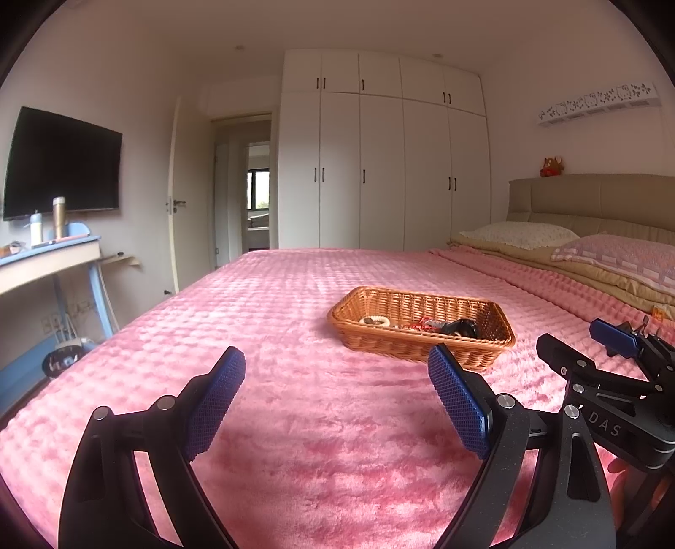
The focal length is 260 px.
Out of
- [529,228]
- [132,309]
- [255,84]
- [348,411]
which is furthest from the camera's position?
[255,84]

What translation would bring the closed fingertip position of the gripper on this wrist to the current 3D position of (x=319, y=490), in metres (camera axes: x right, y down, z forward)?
(-0.014, 0.135, 0.028)

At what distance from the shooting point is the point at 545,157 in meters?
1.35

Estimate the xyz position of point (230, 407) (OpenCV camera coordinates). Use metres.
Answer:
(-0.121, 0.144, 0.250)

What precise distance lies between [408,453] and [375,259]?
1062 millimetres

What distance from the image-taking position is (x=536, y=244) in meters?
0.93

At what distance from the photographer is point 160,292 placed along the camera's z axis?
1.86 meters

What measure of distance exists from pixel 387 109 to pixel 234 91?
5.634 ft

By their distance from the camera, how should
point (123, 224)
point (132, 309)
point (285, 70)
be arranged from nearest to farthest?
point (123, 224) < point (132, 309) < point (285, 70)

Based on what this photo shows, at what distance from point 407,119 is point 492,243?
150.3 cm

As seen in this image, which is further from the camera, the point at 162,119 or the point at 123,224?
the point at 162,119

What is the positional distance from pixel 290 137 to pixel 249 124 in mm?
1355

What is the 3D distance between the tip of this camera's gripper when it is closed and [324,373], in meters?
0.22

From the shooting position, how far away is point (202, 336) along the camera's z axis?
16.17 inches

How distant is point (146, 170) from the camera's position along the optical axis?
1512 mm

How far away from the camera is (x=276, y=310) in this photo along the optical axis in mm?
554

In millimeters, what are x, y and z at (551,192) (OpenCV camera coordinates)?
(1429, -580, 1224)

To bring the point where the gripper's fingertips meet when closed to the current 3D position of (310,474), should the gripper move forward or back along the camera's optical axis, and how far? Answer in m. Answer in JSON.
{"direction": "forward", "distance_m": 0.044}

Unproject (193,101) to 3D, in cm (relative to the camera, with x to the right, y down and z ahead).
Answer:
(-151.6, -187.6, 193.7)

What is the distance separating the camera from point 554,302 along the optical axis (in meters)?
0.59

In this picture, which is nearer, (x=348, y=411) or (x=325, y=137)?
(x=348, y=411)

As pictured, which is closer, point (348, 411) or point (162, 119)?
point (348, 411)

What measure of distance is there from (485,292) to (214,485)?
81.5cm

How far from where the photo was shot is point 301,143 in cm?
200.7

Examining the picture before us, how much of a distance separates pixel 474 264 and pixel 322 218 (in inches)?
55.17

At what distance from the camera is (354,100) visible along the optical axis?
1937 millimetres

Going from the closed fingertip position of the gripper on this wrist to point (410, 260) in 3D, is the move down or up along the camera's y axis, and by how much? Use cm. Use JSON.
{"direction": "up", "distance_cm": 12.7}
